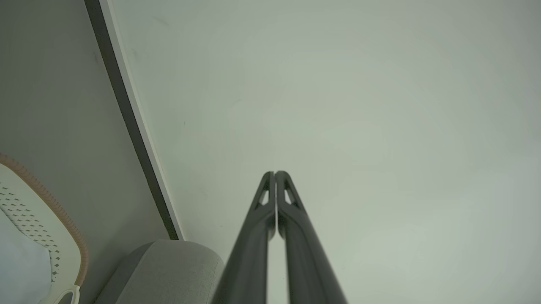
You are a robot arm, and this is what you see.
Depth reading at the basket near (47, 237) (m)? 0.346 meters
What's the range from the camera to the seat near (168, 266) (m)? 0.582 meters
How far is the basket near (47, 237) to the seat near (168, 266) (m)? 0.310 meters
From pixel (165, 61), how far is pixel (446, 106) (m)? 0.822 meters
